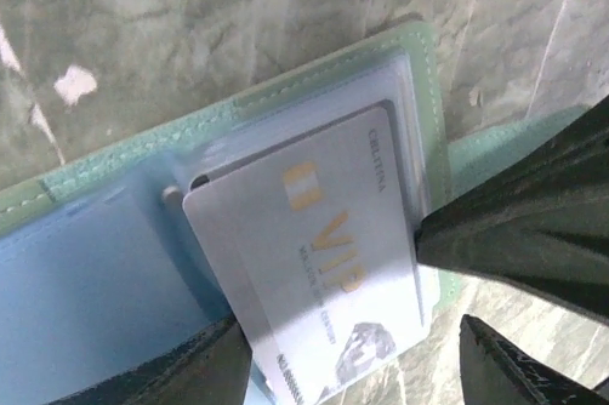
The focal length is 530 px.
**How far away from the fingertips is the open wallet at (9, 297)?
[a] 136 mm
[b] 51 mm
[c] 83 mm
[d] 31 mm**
c

